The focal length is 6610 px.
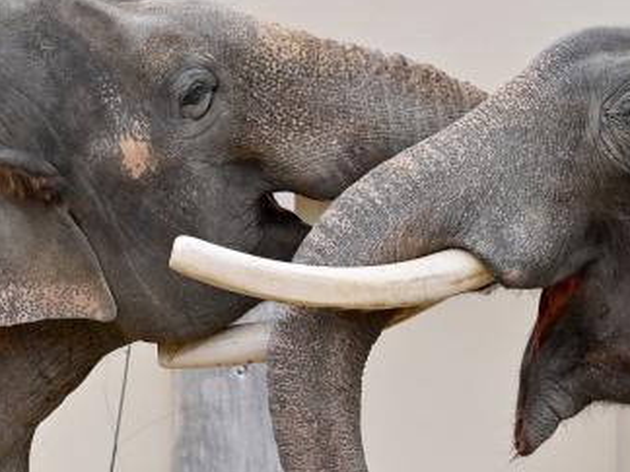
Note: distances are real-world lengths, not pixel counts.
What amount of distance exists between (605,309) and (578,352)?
0.13 metres

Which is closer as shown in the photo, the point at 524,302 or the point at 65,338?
the point at 65,338

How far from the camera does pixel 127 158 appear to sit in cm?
1116

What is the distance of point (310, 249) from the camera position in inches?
391

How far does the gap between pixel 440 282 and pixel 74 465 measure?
8340 mm

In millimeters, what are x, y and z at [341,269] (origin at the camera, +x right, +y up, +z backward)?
(39, -49, -9782)

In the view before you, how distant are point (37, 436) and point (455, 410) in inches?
47.6

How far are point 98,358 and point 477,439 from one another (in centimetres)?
682

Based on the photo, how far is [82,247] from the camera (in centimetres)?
1125

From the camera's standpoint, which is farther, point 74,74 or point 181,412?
point 181,412

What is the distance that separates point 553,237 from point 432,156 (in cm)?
23

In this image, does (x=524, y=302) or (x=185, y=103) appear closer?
(x=185, y=103)

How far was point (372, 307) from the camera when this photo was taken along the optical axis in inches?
387

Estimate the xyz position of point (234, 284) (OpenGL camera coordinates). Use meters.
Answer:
(-0.12, -0.07, -9.69)

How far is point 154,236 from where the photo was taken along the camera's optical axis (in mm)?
11224

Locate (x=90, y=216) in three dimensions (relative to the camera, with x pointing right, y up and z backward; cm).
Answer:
(-38, 3, -1124)

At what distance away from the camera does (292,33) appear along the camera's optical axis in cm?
1145

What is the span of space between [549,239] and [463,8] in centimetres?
842

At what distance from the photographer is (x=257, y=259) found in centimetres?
976

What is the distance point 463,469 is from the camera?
18.5 m

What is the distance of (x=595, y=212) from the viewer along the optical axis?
1019 centimetres
